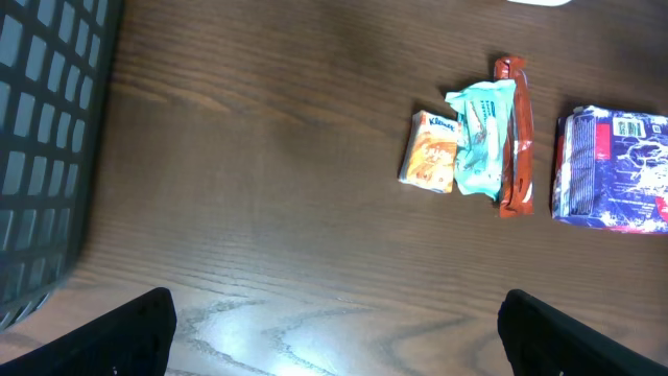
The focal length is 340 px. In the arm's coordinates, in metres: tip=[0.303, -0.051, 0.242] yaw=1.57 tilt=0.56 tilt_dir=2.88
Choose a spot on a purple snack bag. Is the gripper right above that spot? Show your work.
Purple snack bag: at (611, 182)
Going straight down, the gripper lands at: (294, 242)
Offset right in the image ≈ 0.310 m
Offset up in the image ≈ 0.062 m
Image right, in the arm's axes = (cos(yaw), sin(yaw)) = (cos(1.57), sin(1.57)) = (0.001, 1.000)
Image up, in the arm's axes = (-sin(yaw), cos(yaw)) = (-1.000, 0.001)
Move = offset right × image right + offset up × image up = 0.310 × (0.001, 1.000) + 0.062 × (-1.000, 0.001) = (-0.062, 0.310) m
Target = tip + move = (0.303, -0.051) + (-0.062, 0.310) = (0.241, 0.259) m
Length of the move = √((-0.062)² + 0.310²) = 0.316 m
Lined up (within 0.02 m)? 0.316 ≥ 0.02, so no
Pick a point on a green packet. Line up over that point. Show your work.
Green packet: at (481, 103)
Going straight down, the gripper lands at: (294, 242)
Offset right in the image ≈ 0.180 m
Offset up in the image ≈ 0.138 m
Image right, in the arm's axes = (cos(yaw), sin(yaw)) = (cos(1.57), sin(1.57)) = (0.001, 1.000)
Image up, in the arm's axes = (-sin(yaw), cos(yaw)) = (-1.000, 0.001)
Move = offset right × image right + offset up × image up = 0.180 × (0.001, 1.000) + 0.138 × (-1.000, 0.001) = (-0.138, 0.180) m
Target = tip + move = (0.303, -0.051) + (-0.138, 0.180) = (0.165, 0.129) m
Length of the move = √((-0.138)² + 0.180²) = 0.227 m
Lined up before moving (within 0.02 m)? 0.227 ≥ 0.02, so no
